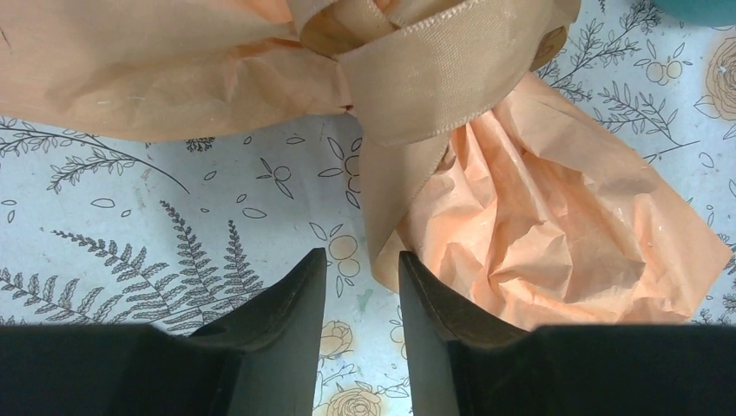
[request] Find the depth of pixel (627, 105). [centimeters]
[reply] ~17.6 centimetres
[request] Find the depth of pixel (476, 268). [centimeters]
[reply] ~13.7 centimetres
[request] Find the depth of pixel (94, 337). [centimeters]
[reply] ~3.2 centimetres
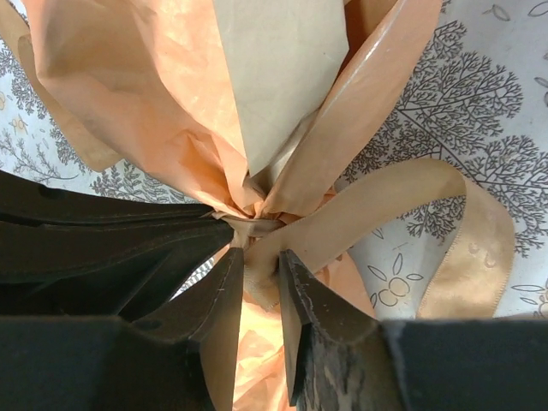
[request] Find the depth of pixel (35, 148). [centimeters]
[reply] ~28.3 centimetres
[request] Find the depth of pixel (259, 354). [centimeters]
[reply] ~18.0 centimetres
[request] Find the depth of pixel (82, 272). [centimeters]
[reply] ~11.3 centimetres
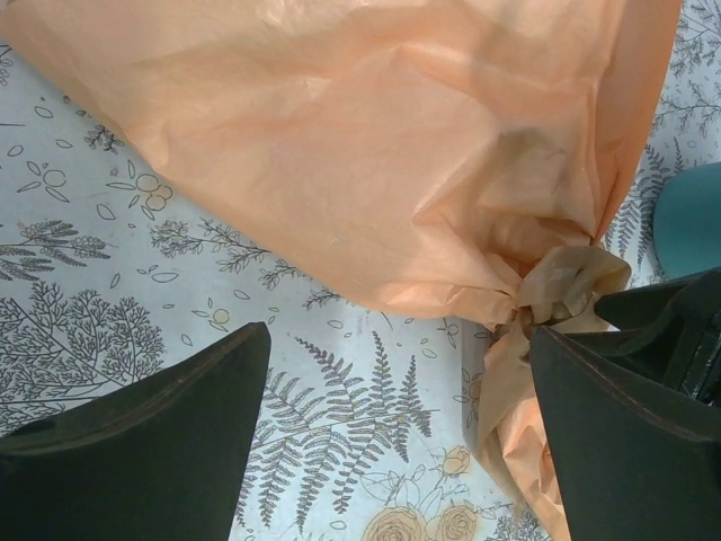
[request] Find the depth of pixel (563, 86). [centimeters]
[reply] ~23.1 centimetres
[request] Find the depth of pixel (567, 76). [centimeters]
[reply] ~23.0 centimetres
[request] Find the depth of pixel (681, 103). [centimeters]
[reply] ~35.7 centimetres
